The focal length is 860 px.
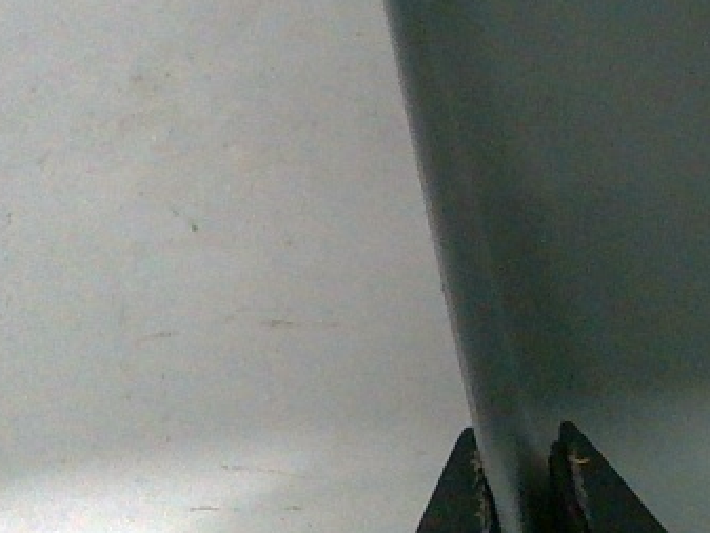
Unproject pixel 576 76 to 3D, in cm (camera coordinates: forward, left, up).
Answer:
(14.8, -3.9, 3.4)

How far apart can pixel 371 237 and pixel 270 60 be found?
1.84 inches

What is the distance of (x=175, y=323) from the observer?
5.01 inches

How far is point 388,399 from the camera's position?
119 mm

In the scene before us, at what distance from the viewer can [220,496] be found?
0.371 feet

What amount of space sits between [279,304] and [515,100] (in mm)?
54

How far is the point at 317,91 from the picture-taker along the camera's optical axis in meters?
0.16

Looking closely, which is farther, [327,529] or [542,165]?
[542,165]

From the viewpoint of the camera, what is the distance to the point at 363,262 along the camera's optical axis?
0.433 feet

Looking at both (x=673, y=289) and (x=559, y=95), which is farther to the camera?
(x=559, y=95)

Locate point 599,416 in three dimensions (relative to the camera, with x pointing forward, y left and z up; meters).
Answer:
(0.107, -0.031, -0.019)

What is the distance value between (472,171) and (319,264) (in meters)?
0.03

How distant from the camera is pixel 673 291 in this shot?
0.12 m

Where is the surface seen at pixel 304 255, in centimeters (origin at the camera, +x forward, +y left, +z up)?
(13.3, 0.8, 0.2)

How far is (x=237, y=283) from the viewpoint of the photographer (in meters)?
0.13

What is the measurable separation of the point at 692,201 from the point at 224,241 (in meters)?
0.07

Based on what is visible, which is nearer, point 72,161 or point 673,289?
point 673,289

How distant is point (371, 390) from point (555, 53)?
73 millimetres

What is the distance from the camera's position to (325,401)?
0.12 metres

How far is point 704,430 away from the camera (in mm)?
104

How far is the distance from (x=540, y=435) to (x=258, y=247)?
0.05 meters
